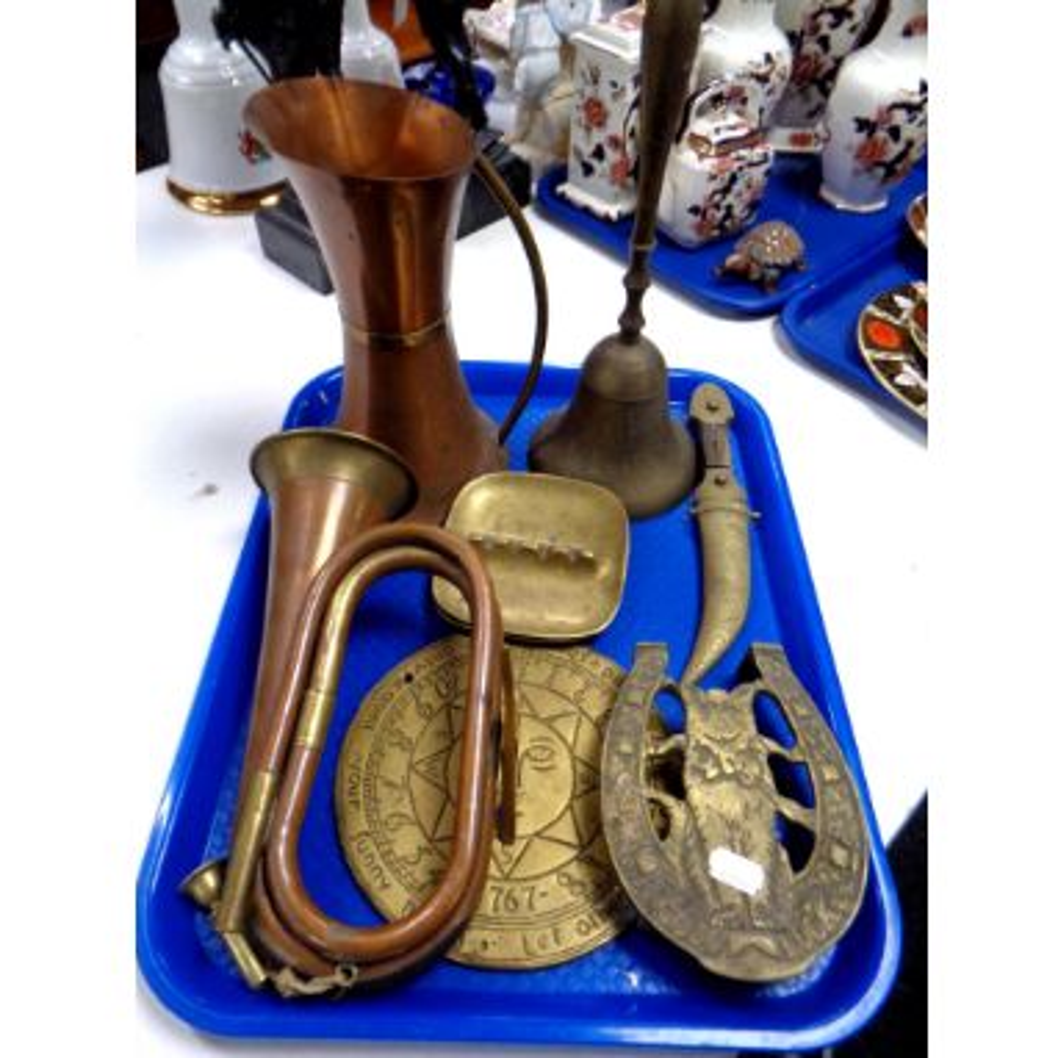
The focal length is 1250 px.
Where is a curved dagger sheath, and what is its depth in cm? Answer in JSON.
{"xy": [718, 535], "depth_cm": 85.3}
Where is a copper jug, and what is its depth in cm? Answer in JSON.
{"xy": [394, 267], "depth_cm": 73.5}
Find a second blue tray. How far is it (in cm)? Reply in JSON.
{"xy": [776, 206], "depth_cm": 121.0}
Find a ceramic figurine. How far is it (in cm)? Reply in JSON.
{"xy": [765, 256], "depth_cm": 108.1}
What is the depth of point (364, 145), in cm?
76.8
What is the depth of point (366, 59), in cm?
108.7
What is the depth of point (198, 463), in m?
0.918
